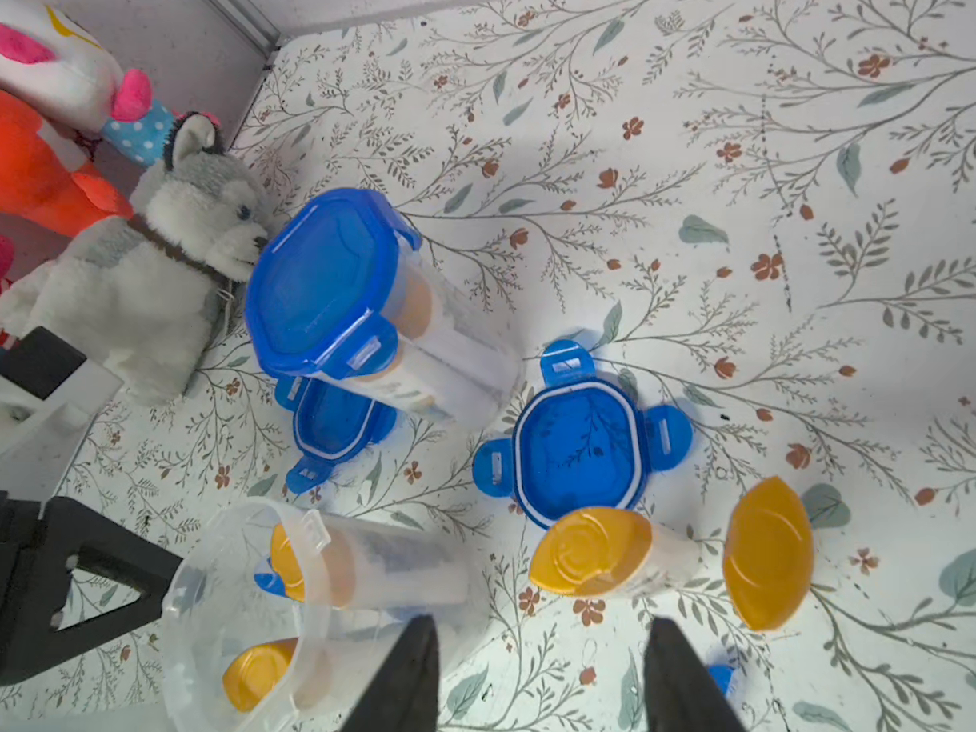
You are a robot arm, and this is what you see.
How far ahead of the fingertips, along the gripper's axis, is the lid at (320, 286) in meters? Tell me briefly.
The lid at (320, 286) is 0.161 meters ahead.
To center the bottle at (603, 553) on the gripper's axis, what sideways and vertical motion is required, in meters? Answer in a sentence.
It's 0.019 meters right and 0.046 meters down in the gripper's frame.
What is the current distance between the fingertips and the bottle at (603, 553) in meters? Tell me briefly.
I'd put it at 0.083 meters.
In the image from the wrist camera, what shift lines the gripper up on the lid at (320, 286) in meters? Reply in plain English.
Needs 0.100 meters left and 0.003 meters up to point at the lid at (320, 286).
